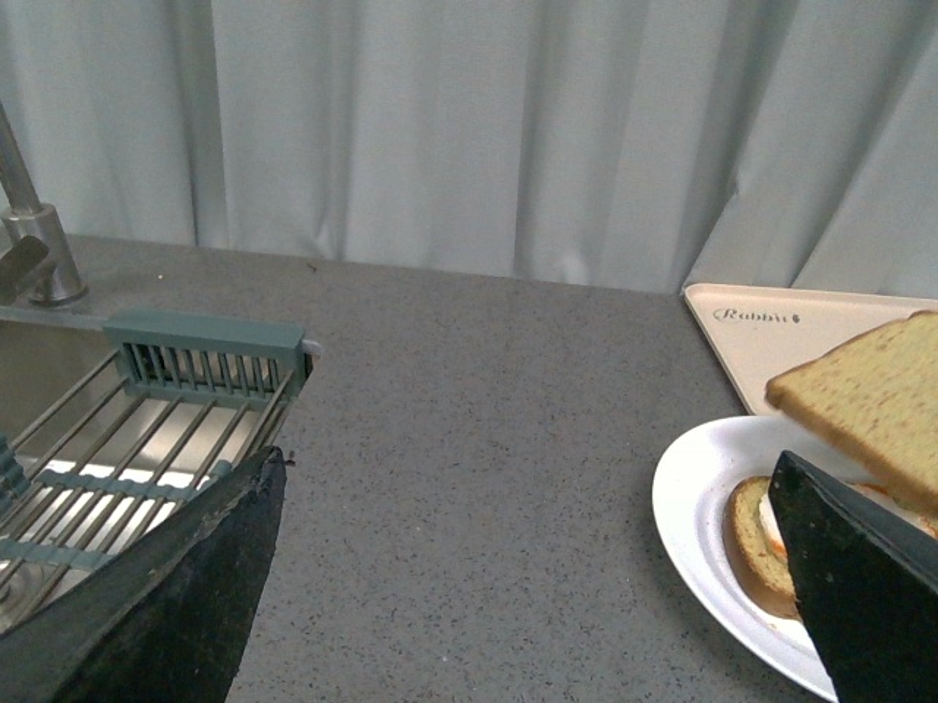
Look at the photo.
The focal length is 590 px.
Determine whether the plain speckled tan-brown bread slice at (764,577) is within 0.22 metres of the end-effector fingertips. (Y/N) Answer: N.
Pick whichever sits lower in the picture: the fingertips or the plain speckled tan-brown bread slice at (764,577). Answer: The plain speckled tan-brown bread slice at (764,577).
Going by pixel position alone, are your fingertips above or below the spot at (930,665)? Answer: Above.
